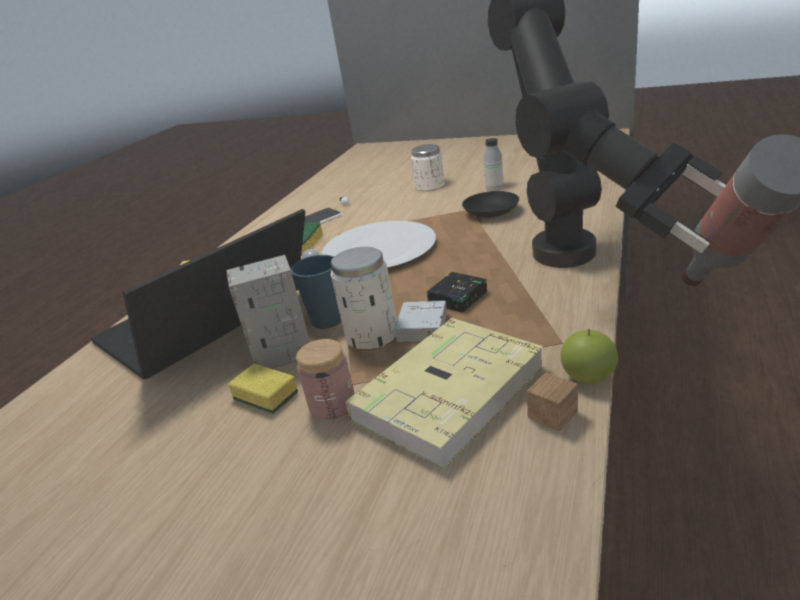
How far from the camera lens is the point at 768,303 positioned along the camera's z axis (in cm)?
195.1

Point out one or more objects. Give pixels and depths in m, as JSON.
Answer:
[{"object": "block", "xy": [552, 401], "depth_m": 0.709}, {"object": "box", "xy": [458, 291], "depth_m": 1.013}]

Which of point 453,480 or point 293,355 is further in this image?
point 293,355

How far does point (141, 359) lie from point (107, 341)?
199 millimetres

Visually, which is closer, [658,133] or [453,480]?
[453,480]

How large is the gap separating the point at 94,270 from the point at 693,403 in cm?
290.1

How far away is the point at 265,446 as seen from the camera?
2.564ft

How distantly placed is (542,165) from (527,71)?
19.0 centimetres

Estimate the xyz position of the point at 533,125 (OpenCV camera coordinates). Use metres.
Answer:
(0.194, -0.253, 0.846)

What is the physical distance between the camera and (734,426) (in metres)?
1.504

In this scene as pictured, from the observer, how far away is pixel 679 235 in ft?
2.552

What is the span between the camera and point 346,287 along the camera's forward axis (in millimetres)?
886

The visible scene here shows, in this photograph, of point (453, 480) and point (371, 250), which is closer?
point (453, 480)

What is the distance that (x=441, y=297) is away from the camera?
1.015 meters

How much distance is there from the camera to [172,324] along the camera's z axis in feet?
3.054

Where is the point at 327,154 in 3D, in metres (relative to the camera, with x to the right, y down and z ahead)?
(-0.561, -1.125, 4.508)

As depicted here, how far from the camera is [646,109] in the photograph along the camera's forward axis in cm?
428.3

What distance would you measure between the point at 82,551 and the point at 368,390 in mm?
384
